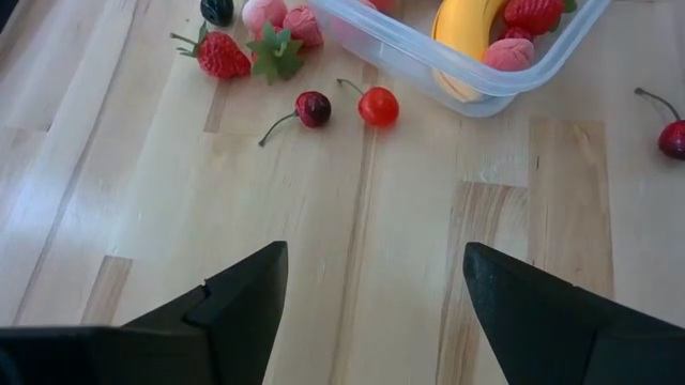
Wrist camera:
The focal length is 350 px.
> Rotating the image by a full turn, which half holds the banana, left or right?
right
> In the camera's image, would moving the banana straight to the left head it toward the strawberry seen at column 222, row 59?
yes
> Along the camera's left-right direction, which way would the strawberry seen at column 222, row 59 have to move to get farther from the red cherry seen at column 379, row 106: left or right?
left
